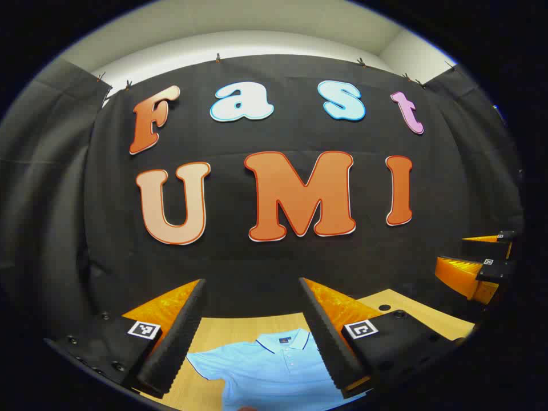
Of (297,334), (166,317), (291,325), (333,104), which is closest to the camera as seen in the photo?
(166,317)

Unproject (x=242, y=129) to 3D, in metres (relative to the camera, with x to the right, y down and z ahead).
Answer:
(-0.107, -0.320, 0.613)

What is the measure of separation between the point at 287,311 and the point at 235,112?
0.928 m

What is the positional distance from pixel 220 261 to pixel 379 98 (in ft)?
3.451

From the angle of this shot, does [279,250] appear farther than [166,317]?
Yes

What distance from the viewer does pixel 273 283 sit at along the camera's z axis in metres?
0.628

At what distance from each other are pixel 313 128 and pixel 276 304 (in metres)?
0.791

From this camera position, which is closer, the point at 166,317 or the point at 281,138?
the point at 166,317

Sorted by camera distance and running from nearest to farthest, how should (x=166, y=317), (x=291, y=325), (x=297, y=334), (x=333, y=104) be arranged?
1. (x=166, y=317)
2. (x=297, y=334)
3. (x=291, y=325)
4. (x=333, y=104)

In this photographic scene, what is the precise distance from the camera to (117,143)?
0.553 metres

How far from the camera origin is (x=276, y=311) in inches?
24.82

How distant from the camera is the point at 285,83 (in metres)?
0.645

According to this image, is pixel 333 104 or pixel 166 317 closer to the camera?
pixel 166 317

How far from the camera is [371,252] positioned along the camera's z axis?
584 millimetres

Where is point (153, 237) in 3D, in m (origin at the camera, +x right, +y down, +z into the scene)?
(-0.449, 0.137, 0.566)

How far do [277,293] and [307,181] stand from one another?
486 mm

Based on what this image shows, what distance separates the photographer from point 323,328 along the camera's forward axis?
0.265ft

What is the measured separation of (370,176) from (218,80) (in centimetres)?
78.8

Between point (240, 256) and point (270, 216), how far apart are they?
19.0cm

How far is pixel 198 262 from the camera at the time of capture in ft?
1.928

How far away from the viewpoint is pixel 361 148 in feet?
1.941

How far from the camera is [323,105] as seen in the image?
646 millimetres

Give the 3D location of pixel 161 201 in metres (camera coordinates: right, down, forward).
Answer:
(-0.407, -0.020, 0.575)
